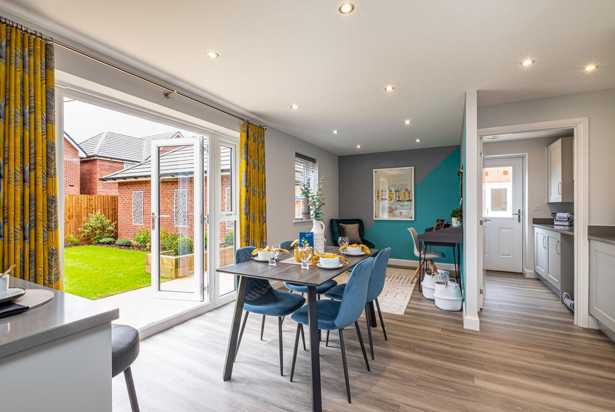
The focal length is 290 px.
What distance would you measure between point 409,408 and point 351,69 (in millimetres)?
2594

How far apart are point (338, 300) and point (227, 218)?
6.51 ft

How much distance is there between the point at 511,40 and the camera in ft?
7.01

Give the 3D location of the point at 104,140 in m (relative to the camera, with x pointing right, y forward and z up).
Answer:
(-5.13, 7.36, 1.64)

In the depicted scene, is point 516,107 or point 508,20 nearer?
point 508,20

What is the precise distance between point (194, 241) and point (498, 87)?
12.3ft

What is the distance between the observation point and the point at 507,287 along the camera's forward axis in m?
4.46

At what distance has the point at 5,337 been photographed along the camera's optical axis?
78 centimetres

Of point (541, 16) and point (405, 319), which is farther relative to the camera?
point (405, 319)

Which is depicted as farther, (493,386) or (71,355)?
(493,386)

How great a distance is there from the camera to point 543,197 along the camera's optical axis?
4820 millimetres

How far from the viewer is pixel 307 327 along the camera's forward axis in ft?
10.1

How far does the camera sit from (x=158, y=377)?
2152mm

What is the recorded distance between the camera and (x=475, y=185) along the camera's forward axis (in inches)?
120

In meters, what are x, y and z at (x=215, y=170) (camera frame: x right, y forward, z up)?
(-1.15, 3.67, 0.45)

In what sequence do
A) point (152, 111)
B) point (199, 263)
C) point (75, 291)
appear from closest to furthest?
1. point (152, 111)
2. point (199, 263)
3. point (75, 291)

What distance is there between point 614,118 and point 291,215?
13.1 feet

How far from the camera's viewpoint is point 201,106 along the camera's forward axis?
10.6ft

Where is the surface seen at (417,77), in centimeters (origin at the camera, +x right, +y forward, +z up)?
(104, 276, 122)

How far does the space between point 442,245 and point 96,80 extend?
4.40 metres

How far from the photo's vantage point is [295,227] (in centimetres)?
493

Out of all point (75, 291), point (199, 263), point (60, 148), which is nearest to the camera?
point (60, 148)

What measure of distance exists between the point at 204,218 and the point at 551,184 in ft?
17.1
